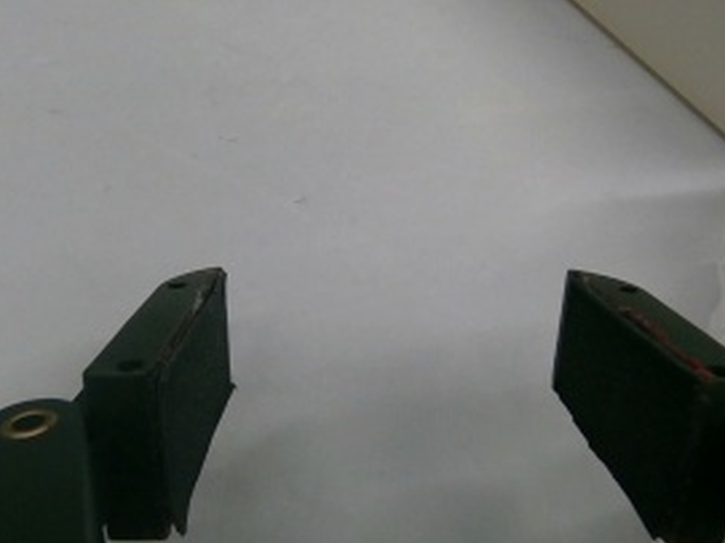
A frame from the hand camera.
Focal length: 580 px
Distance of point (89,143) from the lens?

The z-distance from the camera to point (89,143) is 16.3 centimeters.

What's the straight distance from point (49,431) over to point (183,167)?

Measured point to point, point (49,431) and point (183,167) are 11.4 centimeters apart.

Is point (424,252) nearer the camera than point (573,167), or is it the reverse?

Between point (424,252) and point (573,167), the lens is nearest to point (424,252).

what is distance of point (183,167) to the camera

The scene depth at point (183,167) is 16.2 centimeters.

